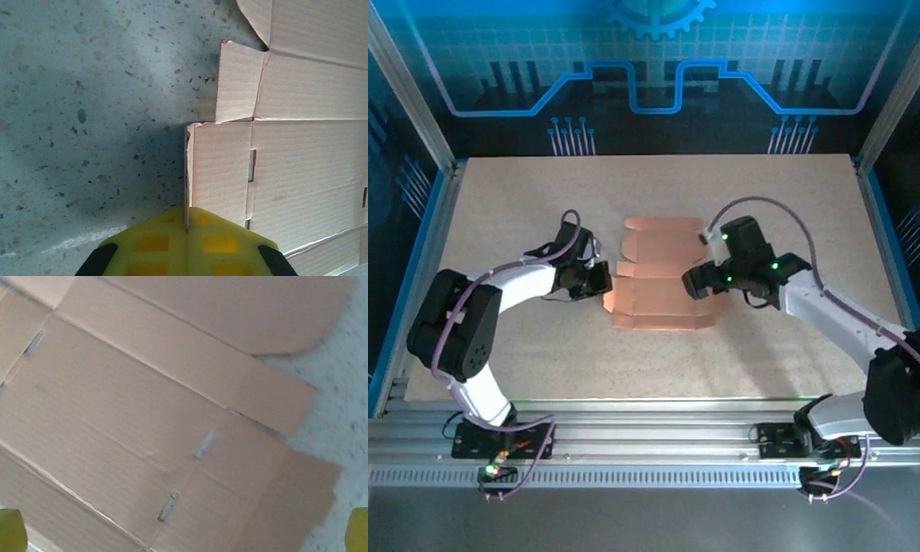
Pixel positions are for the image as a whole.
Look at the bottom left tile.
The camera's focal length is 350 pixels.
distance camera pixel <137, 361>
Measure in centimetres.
24.1
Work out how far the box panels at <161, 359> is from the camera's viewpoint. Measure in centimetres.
24.0
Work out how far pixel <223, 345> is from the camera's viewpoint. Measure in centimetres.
23.9
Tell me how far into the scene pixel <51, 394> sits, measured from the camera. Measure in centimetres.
24.1
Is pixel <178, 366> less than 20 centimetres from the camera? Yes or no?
No.
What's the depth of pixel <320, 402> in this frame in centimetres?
22.7
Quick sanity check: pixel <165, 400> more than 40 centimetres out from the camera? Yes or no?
No.
